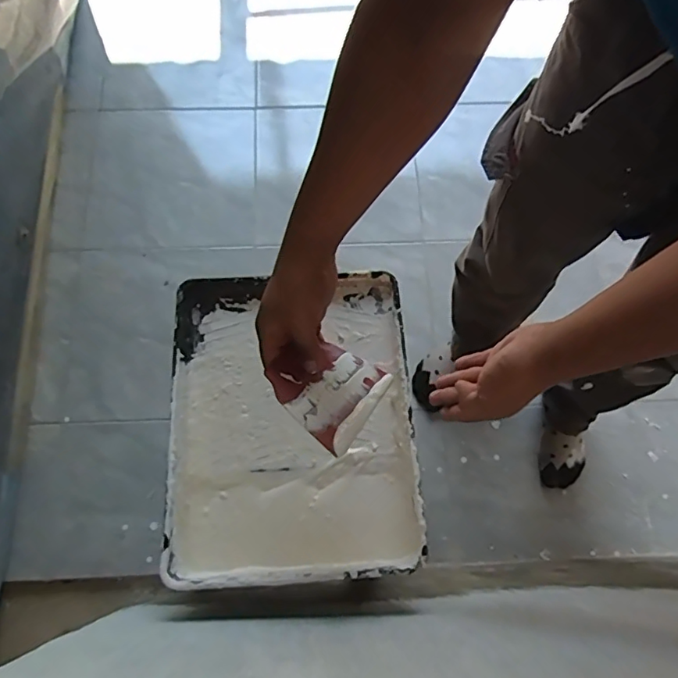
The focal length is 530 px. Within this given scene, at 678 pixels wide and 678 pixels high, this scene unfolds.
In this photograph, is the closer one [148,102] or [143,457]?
[143,457]

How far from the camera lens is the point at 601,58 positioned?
1.435 ft

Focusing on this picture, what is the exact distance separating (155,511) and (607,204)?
92.0 cm

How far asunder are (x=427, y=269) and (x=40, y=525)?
95.4cm

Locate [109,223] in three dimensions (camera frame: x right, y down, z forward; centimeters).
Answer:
(-52.2, -26.2, 120.1)

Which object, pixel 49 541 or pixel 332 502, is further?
pixel 49 541

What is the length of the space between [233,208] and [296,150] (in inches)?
9.05

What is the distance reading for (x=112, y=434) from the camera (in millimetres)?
1062

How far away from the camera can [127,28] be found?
1.40 meters

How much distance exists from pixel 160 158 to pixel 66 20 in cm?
38.4

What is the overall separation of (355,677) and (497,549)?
2.514 ft

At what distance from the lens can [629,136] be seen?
0.46m

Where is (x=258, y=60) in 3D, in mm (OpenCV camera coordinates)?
(-208, -718, 1359)

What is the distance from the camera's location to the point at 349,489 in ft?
2.04

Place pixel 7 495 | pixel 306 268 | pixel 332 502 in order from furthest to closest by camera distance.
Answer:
pixel 7 495 > pixel 332 502 > pixel 306 268

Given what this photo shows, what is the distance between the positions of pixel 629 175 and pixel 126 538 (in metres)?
1.01

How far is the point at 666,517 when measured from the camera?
104.3 centimetres

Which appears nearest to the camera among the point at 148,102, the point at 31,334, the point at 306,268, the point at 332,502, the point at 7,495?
the point at 306,268

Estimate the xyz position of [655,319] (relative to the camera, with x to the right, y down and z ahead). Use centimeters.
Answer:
(21.7, -1.3, 36.1)

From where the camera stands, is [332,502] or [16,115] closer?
[332,502]

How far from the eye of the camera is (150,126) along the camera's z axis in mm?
1310

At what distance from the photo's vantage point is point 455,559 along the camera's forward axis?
1005mm

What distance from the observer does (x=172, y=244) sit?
120.3cm
